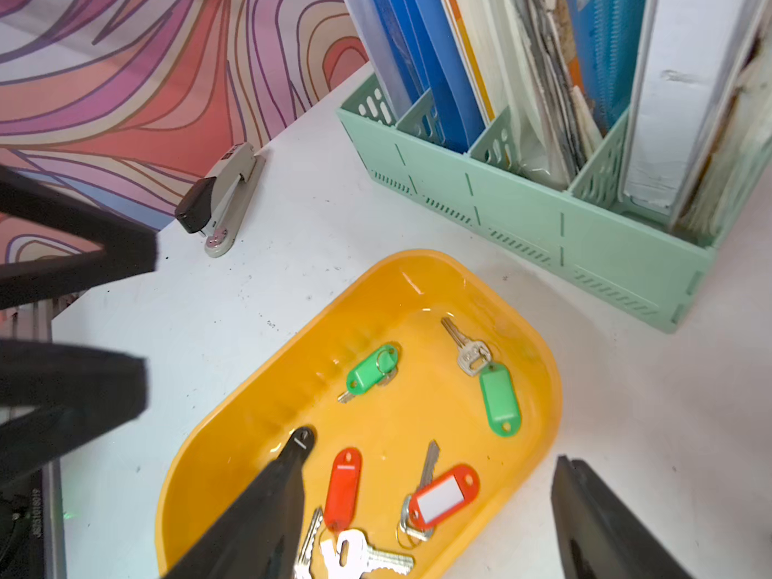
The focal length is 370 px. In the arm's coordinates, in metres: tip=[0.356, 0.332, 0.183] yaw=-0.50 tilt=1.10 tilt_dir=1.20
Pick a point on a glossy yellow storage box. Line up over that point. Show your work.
Glossy yellow storage box: at (416, 289)
Going straight down, the gripper lands at: (503, 524)
Error right in the picture ≈ -0.056 m
Error up in the picture ≈ 0.159 m
Picture right, in the arm's axes = (cos(yaw), sin(yaw)) = (cos(-0.50), sin(-0.50)) = (0.878, -0.479)
Picture up, in the arm's axes = (-sin(yaw), cos(yaw)) = (0.479, 0.878)
Move = error right × picture right + error up × picture up = -0.056 × (0.878, -0.479) + 0.159 × (0.479, 0.878) = (0.027, 0.166) m
Target = tip + move = (0.356, 0.332) + (0.027, 0.166) = (0.383, 0.498) m
Length of the move = √(0.027² + 0.166²) = 0.168 m
Already lined up (within 0.02 m)? 0.168 ≥ 0.02, so no
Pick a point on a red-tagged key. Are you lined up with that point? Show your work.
Red-tagged key: at (453, 490)
Going straight down, the gripper lands at: (503, 524)
Error right in the picture ≈ -0.030 m
Error up in the picture ≈ 0.018 m
Picture right, in the arm's axes = (cos(yaw), sin(yaw)) = (cos(-0.50), sin(-0.50)) = (0.878, -0.479)
Picture up, in the arm's axes = (-sin(yaw), cos(yaw)) = (0.479, 0.878)
Move = error right × picture right + error up × picture up = -0.030 × (0.878, -0.479) + 0.018 × (0.479, 0.878) = (-0.018, 0.030) m
Target = tip + move = (0.356, 0.332) + (-0.018, 0.030) = (0.338, 0.362) m
Length of the move = √((-0.018)² + 0.030²) = 0.035 m
Lined up (within 0.02 m)? 0.035 ≥ 0.02, so no
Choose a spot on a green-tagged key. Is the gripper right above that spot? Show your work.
Green-tagged key: at (497, 387)
Going straight down, the gripper lands at: (503, 524)
Error right in the picture ≈ 0.004 m
Error up in the picture ≈ 0.078 m
Picture right, in the arm's axes = (cos(yaw), sin(yaw)) = (cos(-0.50), sin(-0.50)) = (0.878, -0.479)
Picture up, in the arm's axes = (-sin(yaw), cos(yaw)) = (0.479, 0.878)
Move = error right × picture right + error up × picture up = 0.004 × (0.878, -0.479) + 0.078 × (0.479, 0.878) = (0.041, 0.067) m
Target = tip + move = (0.356, 0.332) + (0.041, 0.067) = (0.397, 0.399) m
Length of the move = √(0.041² + 0.067²) = 0.079 m
Lined up (within 0.02 m)? 0.079 ≥ 0.02, so no
